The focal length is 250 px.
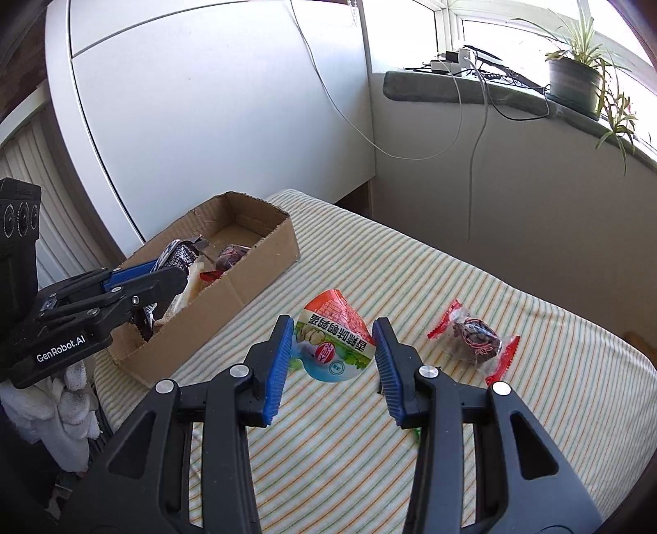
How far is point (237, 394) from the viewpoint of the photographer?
68 millimetres

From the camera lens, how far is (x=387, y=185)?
2.318ft

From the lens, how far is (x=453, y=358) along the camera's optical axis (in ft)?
0.641

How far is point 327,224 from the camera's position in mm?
360

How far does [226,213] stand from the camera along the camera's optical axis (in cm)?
37.9

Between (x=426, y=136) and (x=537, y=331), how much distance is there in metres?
0.504

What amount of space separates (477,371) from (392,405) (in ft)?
0.526

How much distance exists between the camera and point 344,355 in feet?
0.349

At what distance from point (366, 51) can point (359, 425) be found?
730mm

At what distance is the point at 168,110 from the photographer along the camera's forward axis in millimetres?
268

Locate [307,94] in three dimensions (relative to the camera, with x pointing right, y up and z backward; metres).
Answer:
(-0.044, 0.338, -0.437)

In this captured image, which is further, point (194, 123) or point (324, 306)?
point (194, 123)

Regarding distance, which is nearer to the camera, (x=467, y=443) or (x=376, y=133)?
(x=467, y=443)

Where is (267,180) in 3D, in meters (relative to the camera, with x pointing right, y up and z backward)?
(-0.122, 0.155, -0.467)

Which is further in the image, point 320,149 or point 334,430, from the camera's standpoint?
point 320,149

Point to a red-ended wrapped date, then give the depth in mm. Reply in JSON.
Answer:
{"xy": [472, 341], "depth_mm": 178}

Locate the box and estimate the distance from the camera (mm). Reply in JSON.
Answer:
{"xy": [246, 263], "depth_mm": 242}

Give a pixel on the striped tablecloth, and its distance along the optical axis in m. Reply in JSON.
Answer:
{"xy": [410, 263], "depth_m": 0.284}

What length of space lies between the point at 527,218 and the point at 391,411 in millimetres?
582

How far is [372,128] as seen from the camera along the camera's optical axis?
2.047ft
